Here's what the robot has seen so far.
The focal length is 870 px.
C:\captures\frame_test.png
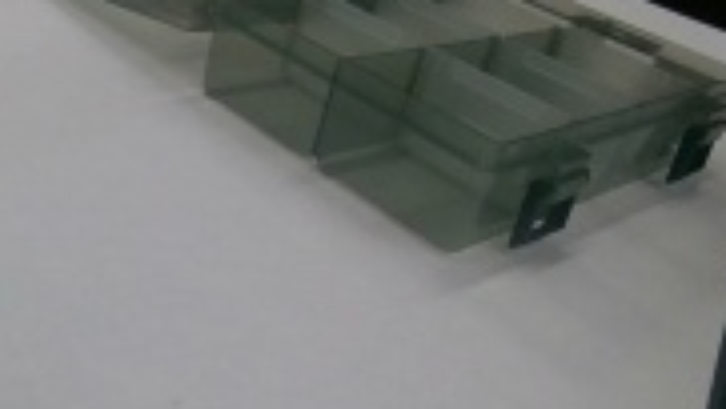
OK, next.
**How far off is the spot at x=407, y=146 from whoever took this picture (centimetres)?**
Approximately 28.7 cm.

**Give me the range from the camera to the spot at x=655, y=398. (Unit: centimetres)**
Looks like 25.4 cm.

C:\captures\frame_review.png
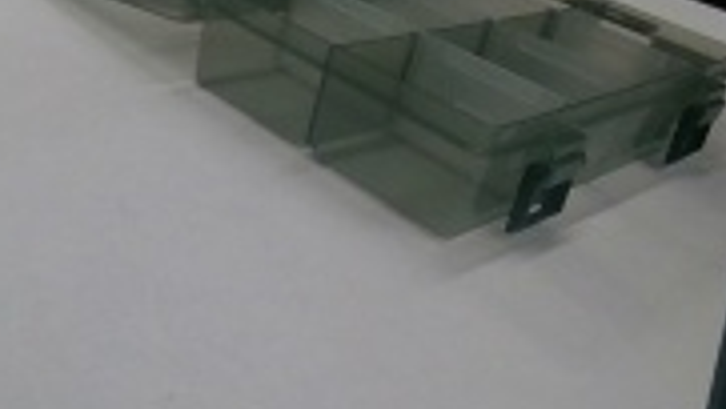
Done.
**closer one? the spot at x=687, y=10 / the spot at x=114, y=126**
the spot at x=114, y=126

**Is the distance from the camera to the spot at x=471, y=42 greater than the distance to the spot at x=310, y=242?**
yes

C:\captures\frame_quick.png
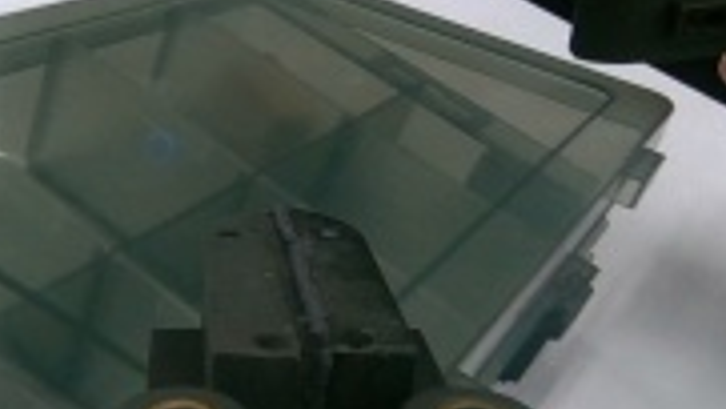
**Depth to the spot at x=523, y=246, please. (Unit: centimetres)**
Looks like 21.8 cm.

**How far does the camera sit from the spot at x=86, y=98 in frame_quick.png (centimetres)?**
About 19.9 cm.

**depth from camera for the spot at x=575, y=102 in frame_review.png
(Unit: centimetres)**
It's 29.9 cm away.

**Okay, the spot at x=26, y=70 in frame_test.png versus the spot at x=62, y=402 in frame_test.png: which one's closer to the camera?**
Pretty sure it's the spot at x=62, y=402 in frame_test.png.

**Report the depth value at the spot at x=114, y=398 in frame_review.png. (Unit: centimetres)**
Looks like 18.5 cm.

